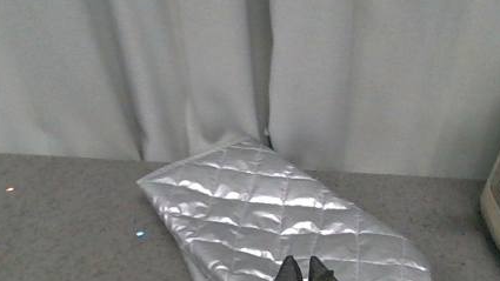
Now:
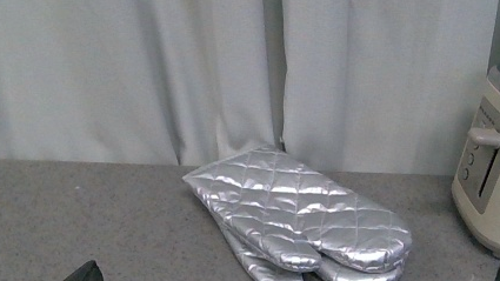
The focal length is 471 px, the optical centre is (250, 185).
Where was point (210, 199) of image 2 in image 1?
[168, 213]
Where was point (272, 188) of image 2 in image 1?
[251, 198]
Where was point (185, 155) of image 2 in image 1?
[148, 148]
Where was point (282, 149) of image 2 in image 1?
[268, 145]
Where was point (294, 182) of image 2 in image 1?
[280, 191]
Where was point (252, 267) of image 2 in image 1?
out of view
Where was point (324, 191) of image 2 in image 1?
[317, 203]
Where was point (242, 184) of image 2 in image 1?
[213, 191]
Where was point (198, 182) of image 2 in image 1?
[155, 189]
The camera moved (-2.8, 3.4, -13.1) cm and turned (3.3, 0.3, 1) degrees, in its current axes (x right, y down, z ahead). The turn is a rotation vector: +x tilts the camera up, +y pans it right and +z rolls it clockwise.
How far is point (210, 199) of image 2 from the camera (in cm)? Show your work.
In image 1: (168, 213)
Lens distortion: small
Corrected for the turn = (168, 213) rotated by (-3.3, -0.3, -1) degrees = (166, 242)
Disparity in x = 166 − 210 = -44 px
Pixels from centre = 166 − 250 = -84 px
Depth = (focal length × move right − pixels from centre × move ahead) ÷ disparity = (471 × (-2.8) − (-84) × (-13.1)) ÷ (-44) = (-1318.8 − 1100.4) ÷ (-44) = -2419.2 ÷ (-44) = 55.0 cm
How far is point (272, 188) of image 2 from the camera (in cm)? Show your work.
In image 1: (251, 198)
Lens distortion: small
Corrected for the turn = (251, 198) rotated by (-3.3, -0.3, -1) degrees = (249, 225)
Disparity in y = 225 − 188 = 37 px
Pixels from centre = 225 − 185 = 40 px
Depth = (focal length × move down − pixels from centre × move ahead) ÷ disparity = (471 × 3.4 − 40 × (-13.1)) ÷ 37 = (1601.4 − (-524)) ÷ 37 = 2125.4 ÷ 37 = 57.4 cm
